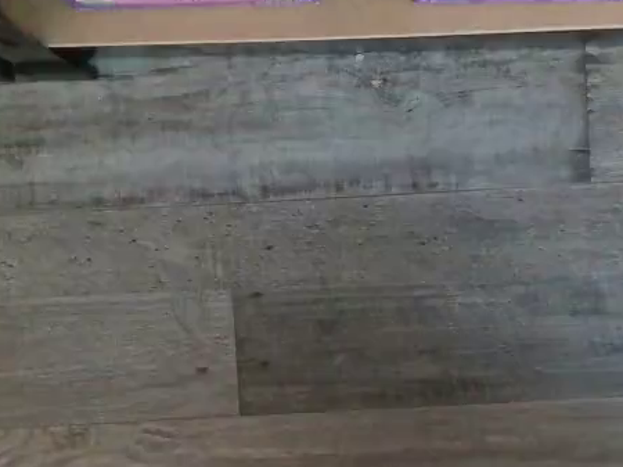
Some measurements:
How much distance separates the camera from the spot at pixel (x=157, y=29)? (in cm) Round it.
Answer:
49 centimeters.
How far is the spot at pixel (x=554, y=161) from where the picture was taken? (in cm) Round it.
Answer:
55 centimeters.
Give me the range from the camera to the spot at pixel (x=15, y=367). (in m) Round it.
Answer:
0.57 meters.
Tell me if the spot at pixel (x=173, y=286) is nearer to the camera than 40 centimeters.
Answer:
Nope.
